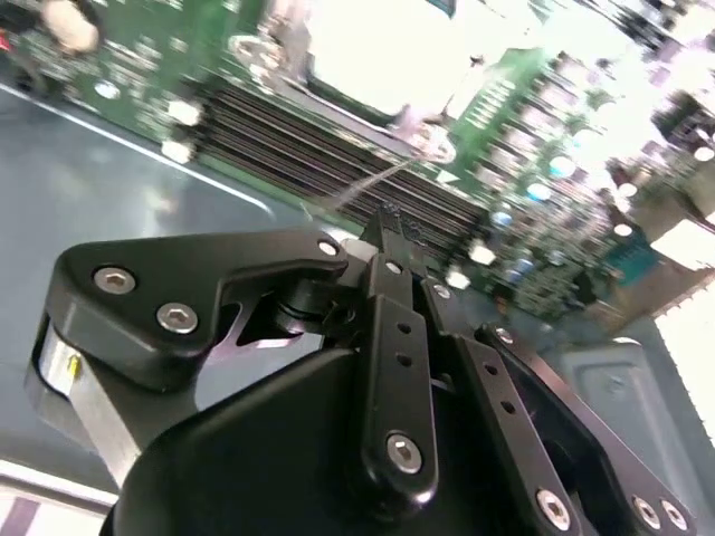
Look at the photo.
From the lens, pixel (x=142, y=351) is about 66 mm away.
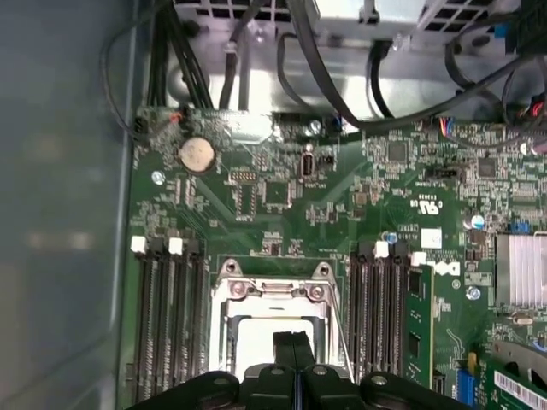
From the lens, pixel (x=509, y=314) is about 205 mm away.
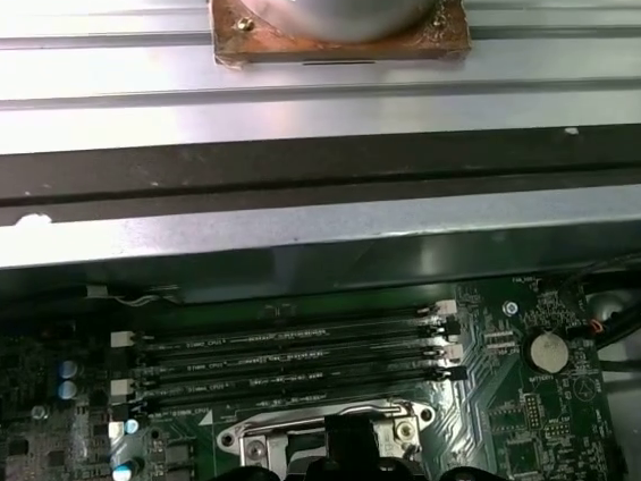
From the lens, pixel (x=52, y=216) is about 72 mm away.
